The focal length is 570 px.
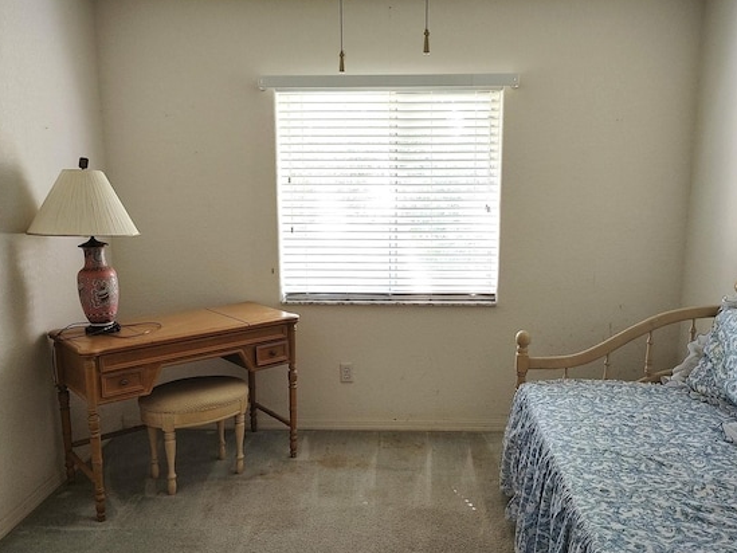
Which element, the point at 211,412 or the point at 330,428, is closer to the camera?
the point at 211,412

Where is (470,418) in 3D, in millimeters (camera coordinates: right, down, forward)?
(583, 808, 3195)

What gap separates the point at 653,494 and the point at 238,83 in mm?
2638

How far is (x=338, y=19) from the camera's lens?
2935 millimetres

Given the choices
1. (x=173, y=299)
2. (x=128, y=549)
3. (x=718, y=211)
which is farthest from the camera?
(x=173, y=299)

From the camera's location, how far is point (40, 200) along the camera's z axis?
2571 millimetres

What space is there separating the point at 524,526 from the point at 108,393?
67.5 inches

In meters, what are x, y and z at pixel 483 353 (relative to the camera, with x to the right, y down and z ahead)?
(0.65, 0.43, 3.15)

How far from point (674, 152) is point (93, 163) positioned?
303cm

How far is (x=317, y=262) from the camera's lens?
10.3 ft

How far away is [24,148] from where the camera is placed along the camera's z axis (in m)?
2.46

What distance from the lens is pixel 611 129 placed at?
2.92 metres

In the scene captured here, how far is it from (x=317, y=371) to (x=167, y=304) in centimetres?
92

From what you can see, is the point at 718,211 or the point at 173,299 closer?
the point at 718,211

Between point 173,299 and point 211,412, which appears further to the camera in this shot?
point 173,299

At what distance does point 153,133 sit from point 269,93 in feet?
2.16

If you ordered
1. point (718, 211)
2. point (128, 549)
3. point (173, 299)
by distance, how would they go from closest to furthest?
point (128, 549) → point (718, 211) → point (173, 299)

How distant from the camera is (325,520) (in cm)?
237

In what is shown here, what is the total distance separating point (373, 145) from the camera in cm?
304

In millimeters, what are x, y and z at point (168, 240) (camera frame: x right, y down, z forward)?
(-1094, -194, 3145)

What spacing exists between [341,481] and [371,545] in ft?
1.67

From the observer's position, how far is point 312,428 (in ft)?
10.7

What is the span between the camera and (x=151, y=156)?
10.1ft
